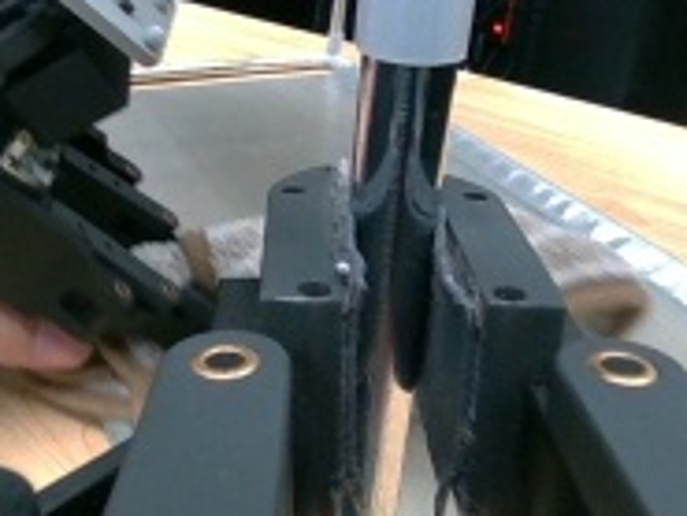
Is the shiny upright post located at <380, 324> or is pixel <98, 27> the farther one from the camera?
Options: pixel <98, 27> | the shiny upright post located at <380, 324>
pixel <98, 27>
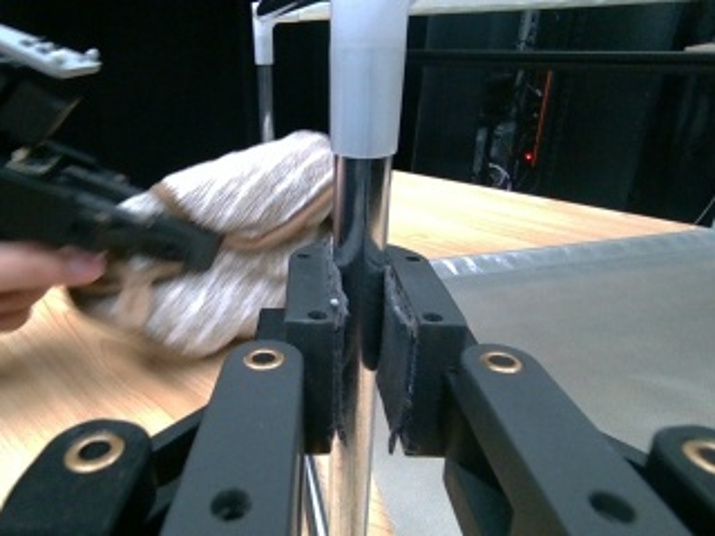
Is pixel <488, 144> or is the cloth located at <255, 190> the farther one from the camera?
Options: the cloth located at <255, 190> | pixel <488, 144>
pixel <488, 144>
